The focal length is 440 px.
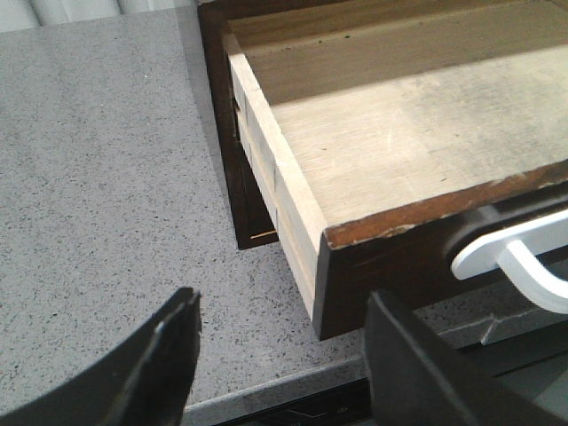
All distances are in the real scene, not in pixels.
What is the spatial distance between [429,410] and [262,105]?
6.68 inches

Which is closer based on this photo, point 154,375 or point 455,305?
point 154,375

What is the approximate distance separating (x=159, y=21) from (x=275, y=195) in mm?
573

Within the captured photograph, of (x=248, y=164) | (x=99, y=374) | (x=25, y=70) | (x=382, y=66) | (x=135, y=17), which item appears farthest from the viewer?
(x=135, y=17)

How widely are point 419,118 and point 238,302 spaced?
7.57 inches

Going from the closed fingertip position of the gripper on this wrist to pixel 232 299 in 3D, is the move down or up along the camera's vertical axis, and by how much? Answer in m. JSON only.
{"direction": "down", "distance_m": 0.049}

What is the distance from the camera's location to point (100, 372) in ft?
0.237

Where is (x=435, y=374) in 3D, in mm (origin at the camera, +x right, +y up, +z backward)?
(26, -31, -76)

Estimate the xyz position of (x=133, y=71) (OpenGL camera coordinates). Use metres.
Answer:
(-0.200, 0.164, -0.584)

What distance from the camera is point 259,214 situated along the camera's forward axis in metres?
0.352

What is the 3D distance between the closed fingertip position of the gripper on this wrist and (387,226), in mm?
55

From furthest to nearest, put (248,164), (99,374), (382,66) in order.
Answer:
(382,66) > (248,164) > (99,374)

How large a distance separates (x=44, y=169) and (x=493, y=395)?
47.9 cm

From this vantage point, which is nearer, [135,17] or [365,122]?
[365,122]

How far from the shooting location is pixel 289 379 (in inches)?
11.93

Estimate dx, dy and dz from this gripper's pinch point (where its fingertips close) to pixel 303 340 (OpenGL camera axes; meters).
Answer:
(0.014, -0.073, -0.204)

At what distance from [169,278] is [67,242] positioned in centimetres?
10.3

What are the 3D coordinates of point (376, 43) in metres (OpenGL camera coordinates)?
(0.071, 0.118, -0.341)

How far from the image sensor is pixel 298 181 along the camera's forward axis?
0.184m

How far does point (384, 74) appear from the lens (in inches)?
12.90

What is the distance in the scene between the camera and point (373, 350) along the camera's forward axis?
0.107m

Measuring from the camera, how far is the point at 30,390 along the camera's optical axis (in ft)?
0.988

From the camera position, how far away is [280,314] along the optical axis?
0.335 metres

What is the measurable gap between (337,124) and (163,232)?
7.56 inches

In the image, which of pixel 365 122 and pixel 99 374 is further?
pixel 365 122

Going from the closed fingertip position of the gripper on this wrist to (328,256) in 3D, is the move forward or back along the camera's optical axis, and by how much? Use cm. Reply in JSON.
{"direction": "forward", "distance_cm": 3.5}

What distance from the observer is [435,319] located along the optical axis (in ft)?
1.068
